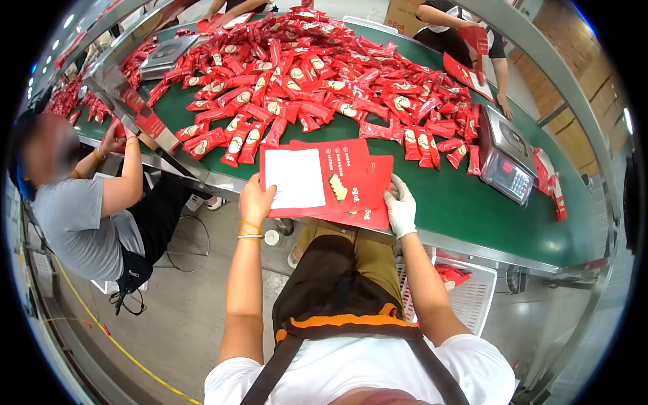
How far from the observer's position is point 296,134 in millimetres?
594

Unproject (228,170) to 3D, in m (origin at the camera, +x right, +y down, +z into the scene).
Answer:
(-0.262, -0.088, 0.528)

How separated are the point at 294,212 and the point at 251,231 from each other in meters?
0.127

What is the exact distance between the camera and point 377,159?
552 mm

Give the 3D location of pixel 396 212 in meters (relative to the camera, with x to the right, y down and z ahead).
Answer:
(0.174, 0.023, 0.468)

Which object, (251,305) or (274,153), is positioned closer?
(251,305)

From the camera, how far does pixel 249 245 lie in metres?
0.391

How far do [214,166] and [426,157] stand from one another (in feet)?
2.065

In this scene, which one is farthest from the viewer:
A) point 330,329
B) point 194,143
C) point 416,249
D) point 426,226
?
point 426,226

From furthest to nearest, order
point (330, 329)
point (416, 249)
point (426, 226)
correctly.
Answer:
1. point (426, 226)
2. point (416, 249)
3. point (330, 329)

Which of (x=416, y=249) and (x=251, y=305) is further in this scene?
(x=416, y=249)

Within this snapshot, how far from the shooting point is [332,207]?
20.25 inches

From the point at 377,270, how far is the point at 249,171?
0.459 meters

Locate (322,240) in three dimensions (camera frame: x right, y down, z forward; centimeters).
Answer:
(-0.1, 12.0, 64.7)

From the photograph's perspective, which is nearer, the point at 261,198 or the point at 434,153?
the point at 261,198

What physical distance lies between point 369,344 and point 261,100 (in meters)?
0.668

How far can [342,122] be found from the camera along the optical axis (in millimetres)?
646

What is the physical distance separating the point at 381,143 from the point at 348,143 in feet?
0.384

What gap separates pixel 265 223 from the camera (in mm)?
1104

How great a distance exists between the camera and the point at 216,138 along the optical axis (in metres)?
0.507

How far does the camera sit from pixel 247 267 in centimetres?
38.0

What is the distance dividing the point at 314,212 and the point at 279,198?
9.1 cm

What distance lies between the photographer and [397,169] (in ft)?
1.900
